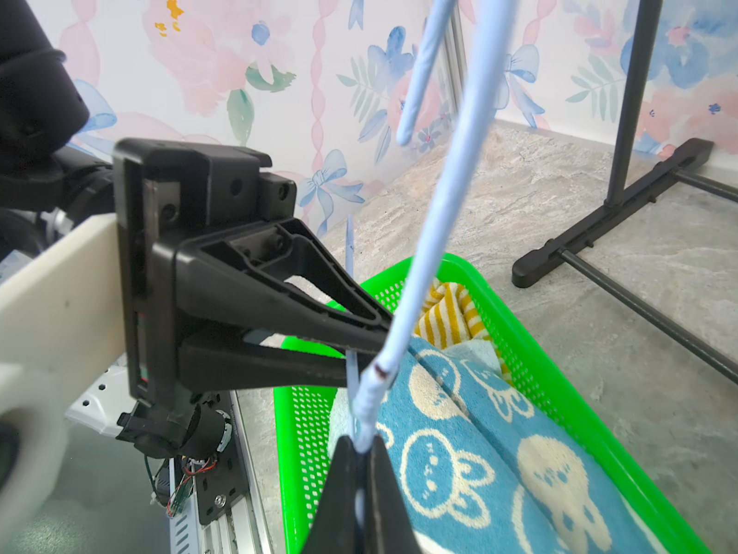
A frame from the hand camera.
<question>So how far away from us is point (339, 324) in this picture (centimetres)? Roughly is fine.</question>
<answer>10 centimetres.</answer>
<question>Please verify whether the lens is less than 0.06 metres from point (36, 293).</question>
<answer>No.</answer>
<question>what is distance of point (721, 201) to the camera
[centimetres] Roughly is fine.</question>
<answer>39 centimetres.</answer>
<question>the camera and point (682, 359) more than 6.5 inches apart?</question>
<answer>Yes.</answer>
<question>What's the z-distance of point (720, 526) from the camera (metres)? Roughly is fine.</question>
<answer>0.24 metres.</answer>
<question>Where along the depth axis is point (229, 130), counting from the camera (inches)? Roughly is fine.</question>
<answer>22 inches.</answer>
